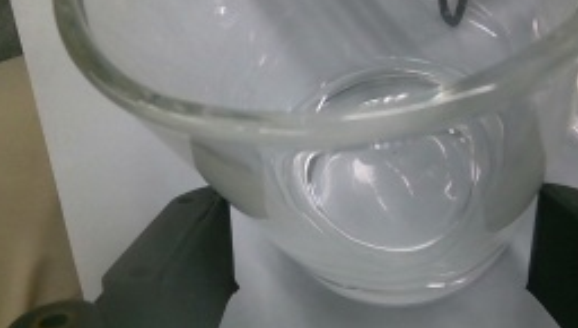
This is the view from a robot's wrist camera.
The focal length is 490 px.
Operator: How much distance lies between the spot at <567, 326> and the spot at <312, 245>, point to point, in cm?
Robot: 5 cm
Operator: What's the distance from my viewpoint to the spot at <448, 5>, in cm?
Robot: 15 cm
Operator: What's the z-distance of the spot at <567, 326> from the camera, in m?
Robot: 0.08 m
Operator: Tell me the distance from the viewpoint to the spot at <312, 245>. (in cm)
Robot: 11 cm
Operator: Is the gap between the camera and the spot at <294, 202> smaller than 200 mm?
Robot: Yes
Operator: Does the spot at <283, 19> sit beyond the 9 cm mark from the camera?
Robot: Yes
